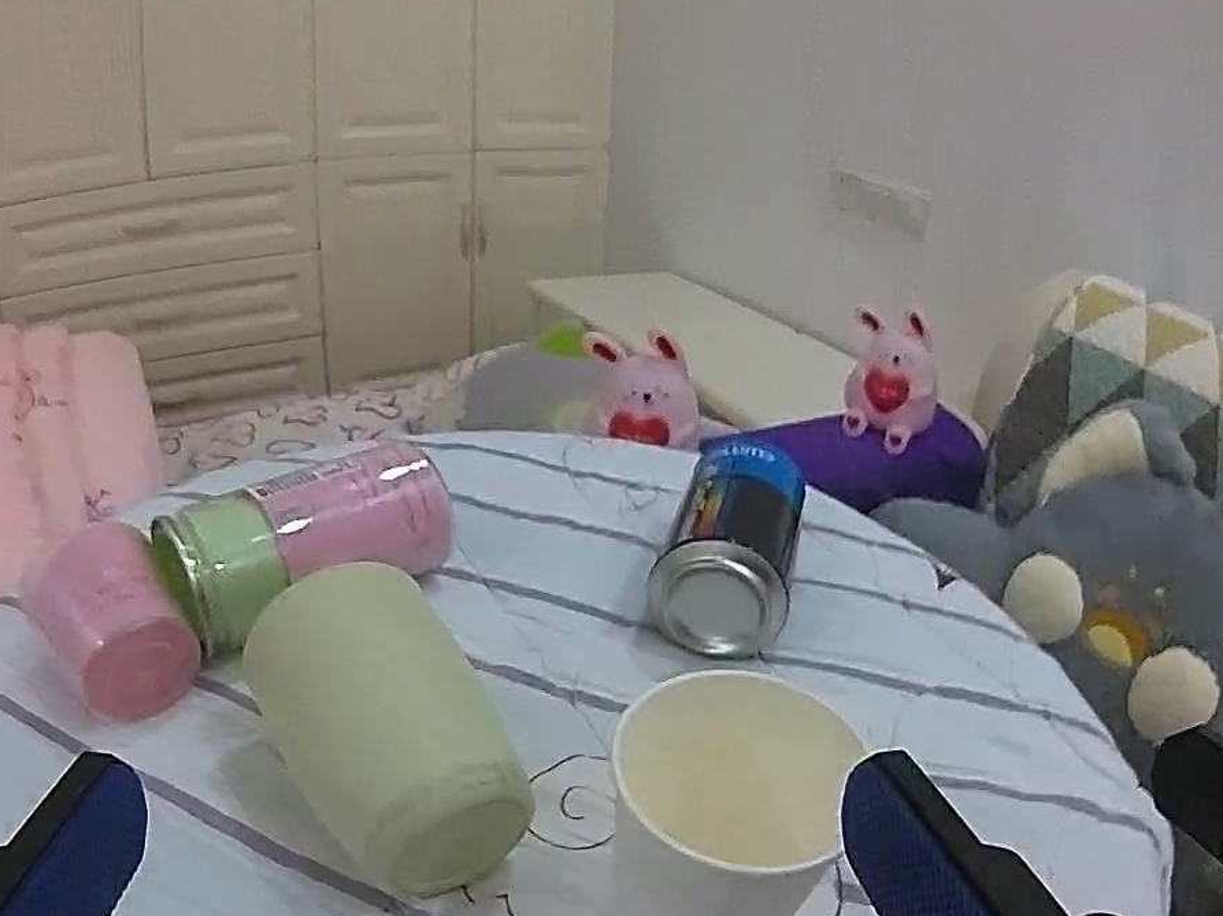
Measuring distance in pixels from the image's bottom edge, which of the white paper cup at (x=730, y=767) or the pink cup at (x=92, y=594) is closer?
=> The white paper cup
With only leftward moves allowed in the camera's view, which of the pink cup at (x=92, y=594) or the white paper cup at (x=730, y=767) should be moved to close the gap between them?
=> The white paper cup
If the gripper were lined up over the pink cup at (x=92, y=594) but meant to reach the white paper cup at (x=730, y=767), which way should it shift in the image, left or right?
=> Right
